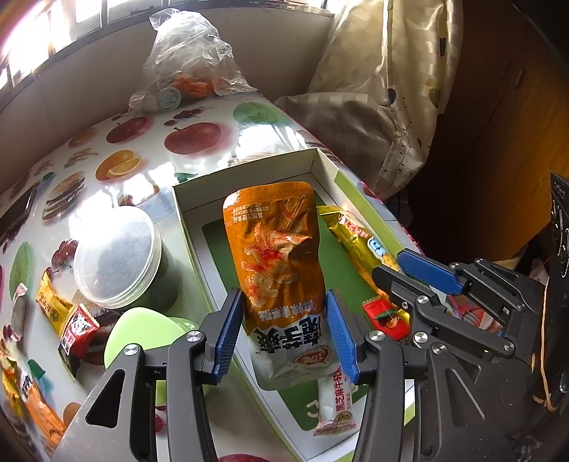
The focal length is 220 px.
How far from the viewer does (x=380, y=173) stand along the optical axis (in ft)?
1.57

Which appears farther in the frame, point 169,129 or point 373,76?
point 373,76

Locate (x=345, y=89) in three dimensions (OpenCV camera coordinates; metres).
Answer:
(0.172, -0.413, 0.484)

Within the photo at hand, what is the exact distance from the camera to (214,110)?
308 millimetres

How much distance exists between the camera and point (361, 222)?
0.619 ft

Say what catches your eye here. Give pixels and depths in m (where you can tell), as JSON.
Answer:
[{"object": "small red packet", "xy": [386, 316], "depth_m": 0.150}, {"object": "desk", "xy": [199, 106], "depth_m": 0.317}, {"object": "orange snack pouch", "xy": [274, 245], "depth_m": 0.106}, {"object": "clear jar", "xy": [119, 259]}, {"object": "open white box", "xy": [322, 156], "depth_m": 0.208}, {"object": "white stick packet", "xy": [334, 405], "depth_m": 0.108}]

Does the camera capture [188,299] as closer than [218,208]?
Yes

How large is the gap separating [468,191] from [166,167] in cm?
85.6

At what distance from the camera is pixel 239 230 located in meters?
0.11

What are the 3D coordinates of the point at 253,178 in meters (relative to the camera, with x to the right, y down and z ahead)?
(-0.028, -0.057, 0.202)

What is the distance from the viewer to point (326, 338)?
4.19 inches

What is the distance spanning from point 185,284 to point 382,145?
526mm

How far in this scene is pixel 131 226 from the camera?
11.5cm

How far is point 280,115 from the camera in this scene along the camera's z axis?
0.31 meters

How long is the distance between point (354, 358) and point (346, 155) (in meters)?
0.51

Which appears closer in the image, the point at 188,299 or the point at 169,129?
the point at 188,299

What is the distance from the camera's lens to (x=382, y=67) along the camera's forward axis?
0.36 metres

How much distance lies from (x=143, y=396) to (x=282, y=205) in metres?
0.10
